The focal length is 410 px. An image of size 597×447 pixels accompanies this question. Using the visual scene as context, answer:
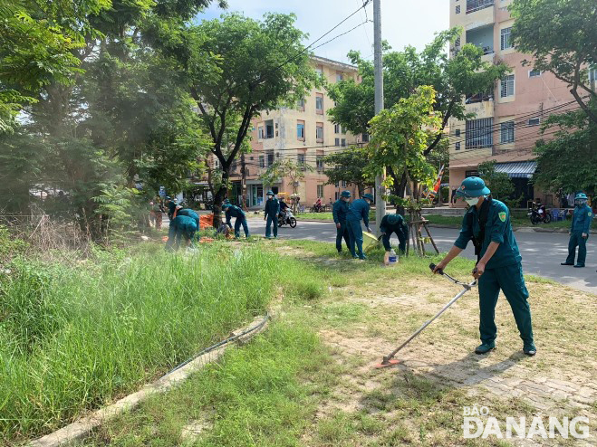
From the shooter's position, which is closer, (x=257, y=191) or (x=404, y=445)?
(x=404, y=445)

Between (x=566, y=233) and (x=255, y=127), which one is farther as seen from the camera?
(x=255, y=127)

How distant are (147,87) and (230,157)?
23.5 ft

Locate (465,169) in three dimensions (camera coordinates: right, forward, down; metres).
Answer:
(11.67, 28.71, -3.77)

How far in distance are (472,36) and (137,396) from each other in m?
31.1

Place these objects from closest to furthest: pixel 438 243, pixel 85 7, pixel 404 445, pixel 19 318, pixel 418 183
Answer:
pixel 404 445 → pixel 19 318 → pixel 85 7 → pixel 418 183 → pixel 438 243

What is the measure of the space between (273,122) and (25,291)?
36.3m

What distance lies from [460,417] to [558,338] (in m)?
2.11

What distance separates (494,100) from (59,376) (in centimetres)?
2886

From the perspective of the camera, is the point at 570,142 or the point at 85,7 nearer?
the point at 85,7

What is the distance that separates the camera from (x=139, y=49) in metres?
11.5

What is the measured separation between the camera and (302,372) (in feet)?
11.4

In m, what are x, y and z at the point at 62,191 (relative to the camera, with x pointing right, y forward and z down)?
(-5.23, 9.11, -0.71)

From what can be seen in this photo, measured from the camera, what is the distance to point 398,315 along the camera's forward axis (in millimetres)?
5081

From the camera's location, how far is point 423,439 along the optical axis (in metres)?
2.57

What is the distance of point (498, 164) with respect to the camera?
85.7 ft

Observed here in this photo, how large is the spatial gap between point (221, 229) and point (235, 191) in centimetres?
3095

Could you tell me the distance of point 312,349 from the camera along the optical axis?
3.91 meters

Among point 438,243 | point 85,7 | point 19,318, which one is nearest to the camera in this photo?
point 19,318

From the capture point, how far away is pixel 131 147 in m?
11.0

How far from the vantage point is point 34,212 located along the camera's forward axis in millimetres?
7736

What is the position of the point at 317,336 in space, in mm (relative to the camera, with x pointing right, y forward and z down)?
(198, 4262, 1171)

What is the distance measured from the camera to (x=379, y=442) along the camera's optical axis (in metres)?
2.56
